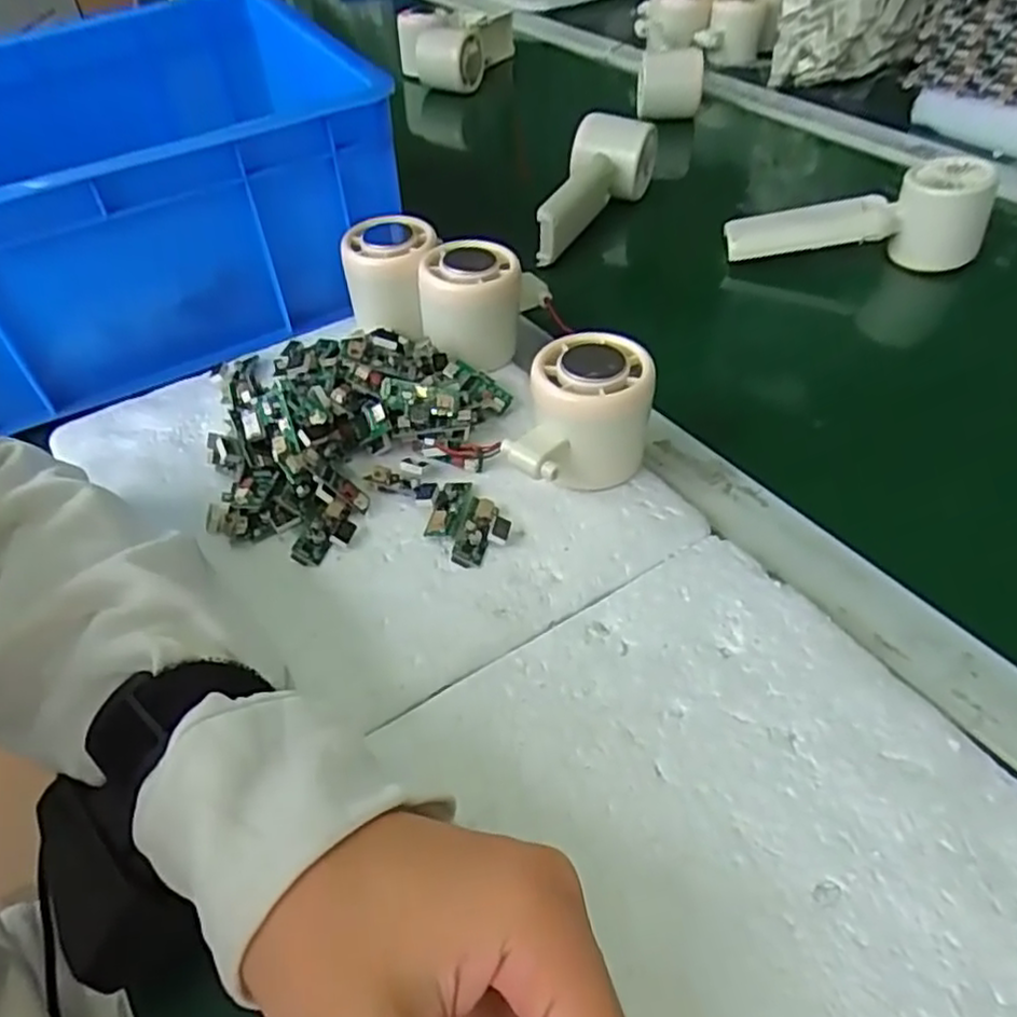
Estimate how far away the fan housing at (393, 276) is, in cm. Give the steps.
Opposite edges: (401, 214), (401, 335)
Actual span: about 7.3 cm
Span in the image = 335 - 214 = 121 px
Focal length: about 750 px
Distance = focal length * actual span / span in the image = 750 * 7.3 / 121 = 45.2 cm
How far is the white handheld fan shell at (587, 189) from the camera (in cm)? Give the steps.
Opposite edges: (620, 116), (546, 267)
Actual span: about 12.6 cm
Span in the image = sqrt((620 - 546)^2 + (267 - 116)^2) = 168 px
Distance = focal length * actual span / span in the image = 750 * 12.6 / 168 = 56.2 cm
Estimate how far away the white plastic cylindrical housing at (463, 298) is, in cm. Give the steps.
Opposite edges: (474, 239), (475, 370)
Actual span: about 7.4 cm
Span in the image = sqrt((475 - 474)^2 + (370 - 239)^2) = 131 px
Distance = focal length * actual span / span in the image = 750 * 7.4 / 131 = 42.4 cm
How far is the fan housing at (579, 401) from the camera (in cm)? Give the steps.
Opposite edges: (578, 333), (579, 491)
Actual span: about 7.5 cm
Span in the image = sqrt((579 - 578)^2 + (491 - 333)^2) = 158 px
Distance = focal length * actual span / span in the image = 750 * 7.5 / 158 = 35.6 cm
